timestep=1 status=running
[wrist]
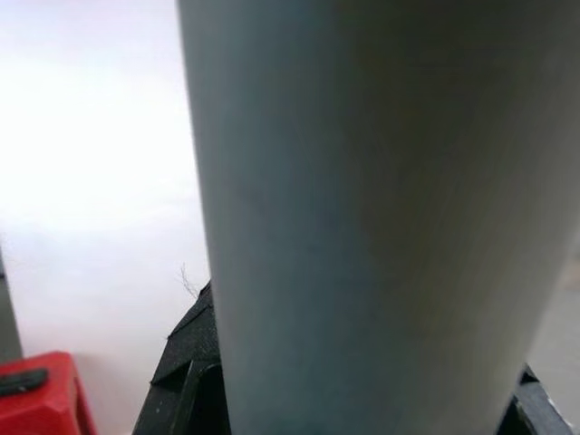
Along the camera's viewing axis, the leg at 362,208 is 46 millimeters out.
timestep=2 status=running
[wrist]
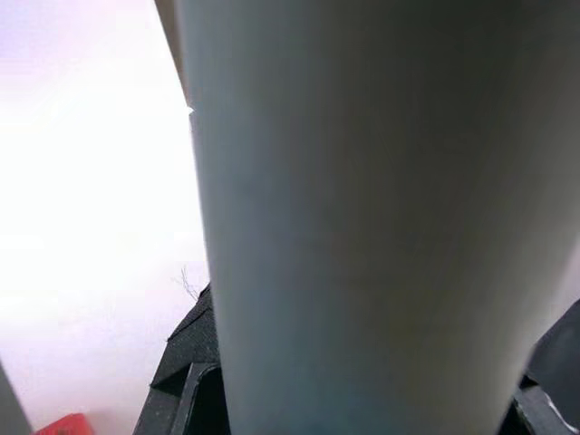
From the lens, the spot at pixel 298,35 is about 45 millimeters away.
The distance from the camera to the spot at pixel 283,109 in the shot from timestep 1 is 47 millimeters.
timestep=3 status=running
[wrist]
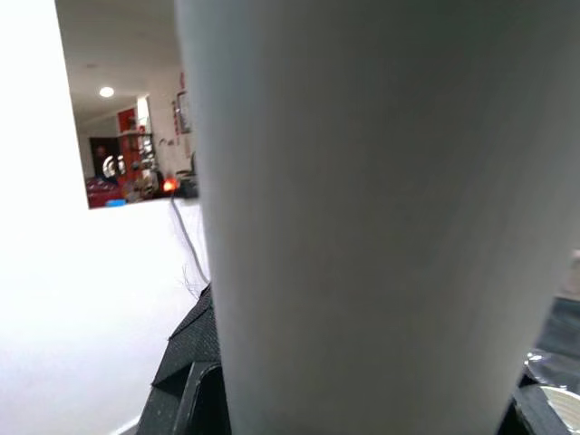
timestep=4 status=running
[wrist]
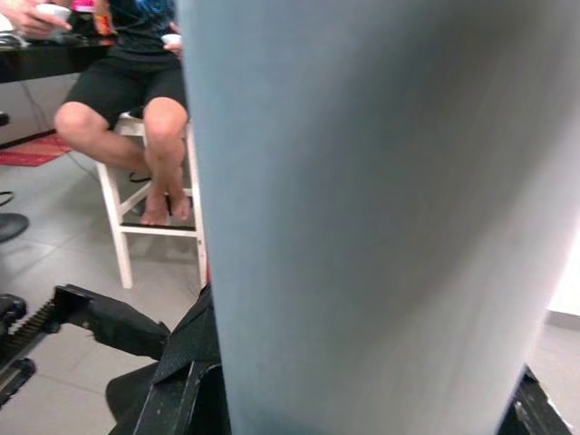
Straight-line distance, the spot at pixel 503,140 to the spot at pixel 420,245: 15 millimeters.
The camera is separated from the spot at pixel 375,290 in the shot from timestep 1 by 49 millimeters.
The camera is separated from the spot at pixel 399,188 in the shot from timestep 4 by 44 millimeters.
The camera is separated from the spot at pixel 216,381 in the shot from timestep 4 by 64 millimeters.
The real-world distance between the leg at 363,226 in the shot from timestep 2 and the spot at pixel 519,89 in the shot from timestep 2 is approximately 26 millimeters.
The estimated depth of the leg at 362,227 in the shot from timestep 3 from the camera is 46 millimeters.
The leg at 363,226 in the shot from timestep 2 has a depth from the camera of 48 millimeters.
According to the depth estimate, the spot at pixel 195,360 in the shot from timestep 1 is 66 millimeters from the camera.
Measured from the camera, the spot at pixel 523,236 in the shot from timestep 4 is 47 millimeters away.
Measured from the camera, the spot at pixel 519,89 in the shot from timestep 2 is 46 millimeters away.
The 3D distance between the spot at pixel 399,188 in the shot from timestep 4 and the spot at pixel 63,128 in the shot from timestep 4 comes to 1218 millimeters.
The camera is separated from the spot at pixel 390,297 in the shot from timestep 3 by 50 millimeters.
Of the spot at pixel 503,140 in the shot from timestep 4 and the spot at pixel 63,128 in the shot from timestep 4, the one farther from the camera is the spot at pixel 63,128 in the shot from timestep 4.
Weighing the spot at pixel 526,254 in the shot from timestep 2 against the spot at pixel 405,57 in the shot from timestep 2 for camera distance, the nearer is the spot at pixel 405,57 in the shot from timestep 2.
